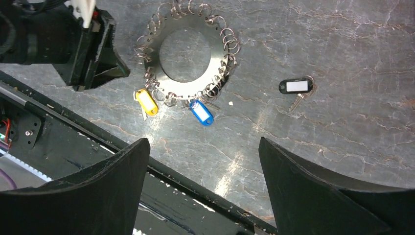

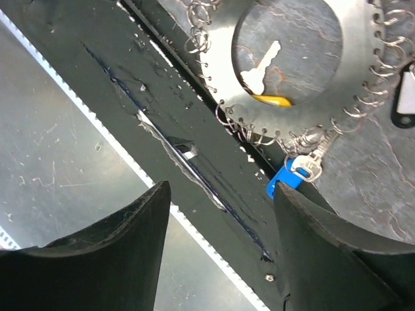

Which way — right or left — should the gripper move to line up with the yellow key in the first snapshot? Left
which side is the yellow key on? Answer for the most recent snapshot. Right
